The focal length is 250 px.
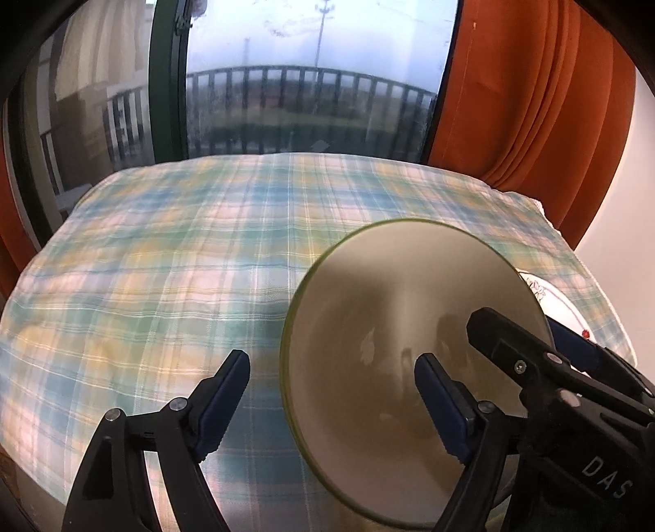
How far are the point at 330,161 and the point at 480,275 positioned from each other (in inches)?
16.65

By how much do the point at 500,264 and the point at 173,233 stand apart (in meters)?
0.31

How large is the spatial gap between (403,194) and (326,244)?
8.47 inches

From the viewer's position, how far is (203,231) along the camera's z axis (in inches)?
10.21

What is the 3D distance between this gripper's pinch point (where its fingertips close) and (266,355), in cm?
6.4

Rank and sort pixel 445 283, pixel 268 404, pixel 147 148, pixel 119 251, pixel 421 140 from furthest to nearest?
pixel 421 140 > pixel 147 148 > pixel 119 251 > pixel 268 404 > pixel 445 283

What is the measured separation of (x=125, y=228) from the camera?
0.811 feet

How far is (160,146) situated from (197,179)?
1.013ft

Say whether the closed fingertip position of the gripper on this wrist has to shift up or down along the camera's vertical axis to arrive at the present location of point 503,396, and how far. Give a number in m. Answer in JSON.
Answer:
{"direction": "down", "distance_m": 0.023}

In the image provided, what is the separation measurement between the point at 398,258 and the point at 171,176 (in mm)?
445

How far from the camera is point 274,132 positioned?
581 mm

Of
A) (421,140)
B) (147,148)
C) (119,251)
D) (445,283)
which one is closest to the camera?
(445,283)

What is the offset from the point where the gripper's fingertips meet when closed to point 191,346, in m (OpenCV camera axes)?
(-0.105, 0.011, 0.035)

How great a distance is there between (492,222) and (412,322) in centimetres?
40.2

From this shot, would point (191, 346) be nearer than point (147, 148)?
Yes

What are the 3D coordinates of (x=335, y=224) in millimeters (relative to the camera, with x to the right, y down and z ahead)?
(6, -75, 302)

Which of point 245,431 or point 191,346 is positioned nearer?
point 245,431

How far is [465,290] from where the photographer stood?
119mm

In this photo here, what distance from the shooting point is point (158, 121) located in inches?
16.45

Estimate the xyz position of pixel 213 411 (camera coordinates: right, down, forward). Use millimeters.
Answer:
(-37, 40, 67)

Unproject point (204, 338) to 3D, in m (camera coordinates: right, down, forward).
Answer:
(-0.096, 0.040, 0.173)

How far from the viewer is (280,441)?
132mm

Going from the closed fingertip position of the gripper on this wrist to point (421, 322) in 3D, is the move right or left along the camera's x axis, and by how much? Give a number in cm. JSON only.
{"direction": "right", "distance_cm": 5.0}

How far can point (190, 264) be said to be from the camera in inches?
8.72

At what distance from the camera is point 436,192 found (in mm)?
440

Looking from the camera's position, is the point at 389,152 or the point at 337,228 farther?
the point at 389,152

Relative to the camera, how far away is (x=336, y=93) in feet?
1.69
